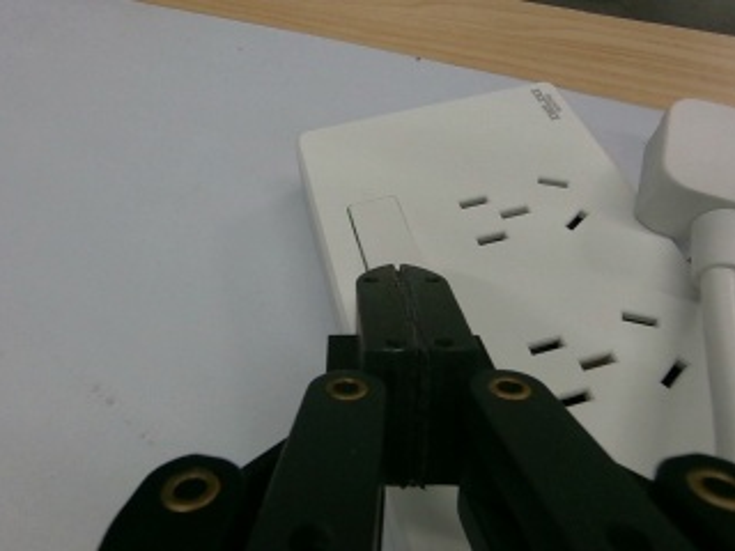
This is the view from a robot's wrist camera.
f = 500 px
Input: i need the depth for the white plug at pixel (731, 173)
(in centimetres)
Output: Approximately 12.0 centimeters.
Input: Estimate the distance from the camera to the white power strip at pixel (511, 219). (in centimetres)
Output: The depth is 13.2 centimeters.
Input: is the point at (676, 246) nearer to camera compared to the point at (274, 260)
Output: yes
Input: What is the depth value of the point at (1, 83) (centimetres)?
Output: Somewhere near 21.6 centimeters.
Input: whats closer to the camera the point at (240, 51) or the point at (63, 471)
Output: The point at (63, 471), I think.
